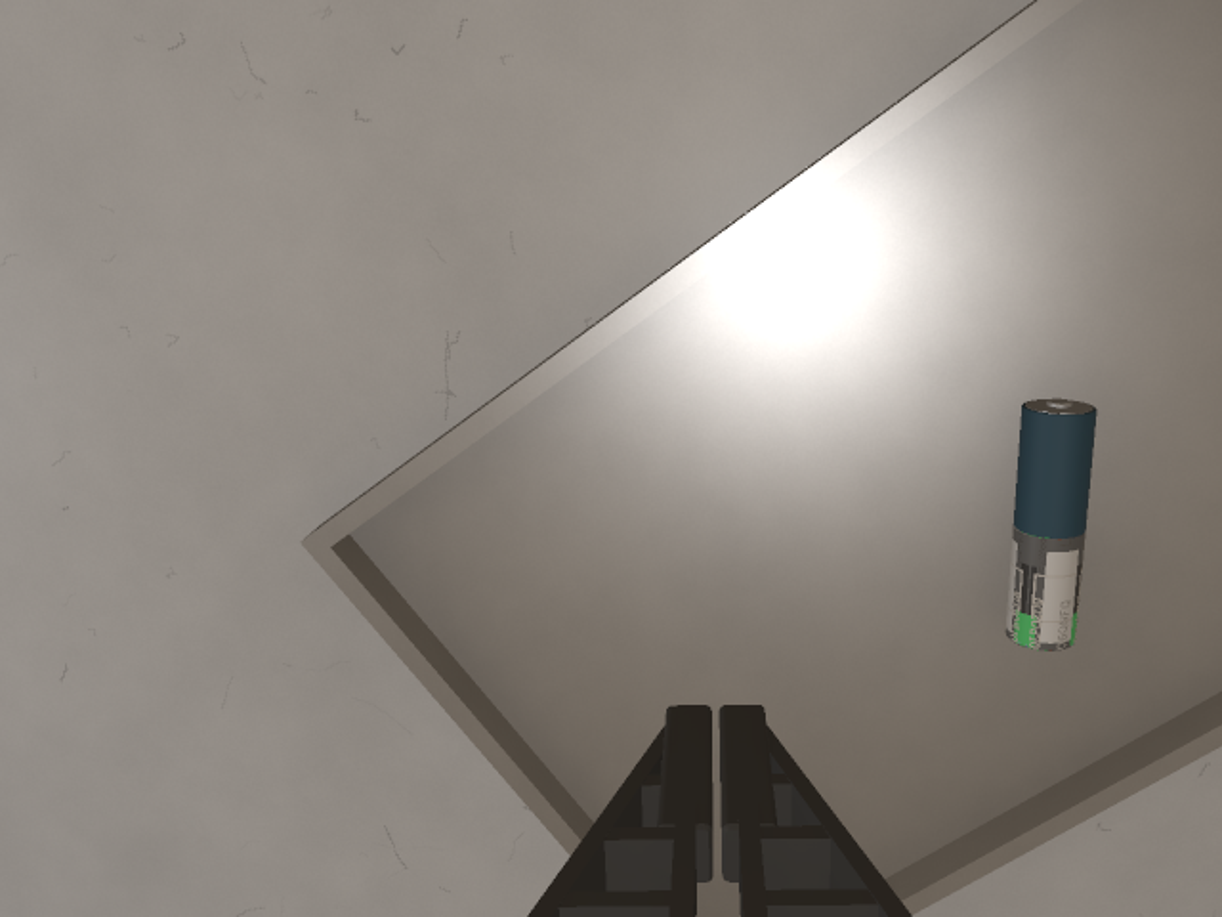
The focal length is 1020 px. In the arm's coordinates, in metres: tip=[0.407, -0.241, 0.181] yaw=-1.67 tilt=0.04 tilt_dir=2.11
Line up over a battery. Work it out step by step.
Battery: pixel (1049, 522)
Where the gripper would land: (728, 473)
Error right in the image ≈ 0.083 m
Error up in the image ≈ -0.008 m
Image right, in the arm's axes = (cos(yaw), sin(yaw)) = (cos(-1.67), sin(-1.67)) = (-0.099, -0.995)
Image up, in the arm's axes = (-sin(yaw), cos(yaw)) = (0.995, -0.099)
Move = error right × image right + error up × image up = 0.083 × (-0.099, -0.995) + (-0.008) × (0.995, -0.099) = (-0.016, -0.082) m
Goal = tip + move = (0.407, -0.241) + (-0.016, -0.082) = (0.391, -0.323) m
Length of the move = √((-0.016)² + (-0.082)²) = 0.084 m
Lined up before moving (within 0.02 m)? 0.084 ≥ 0.02, so no
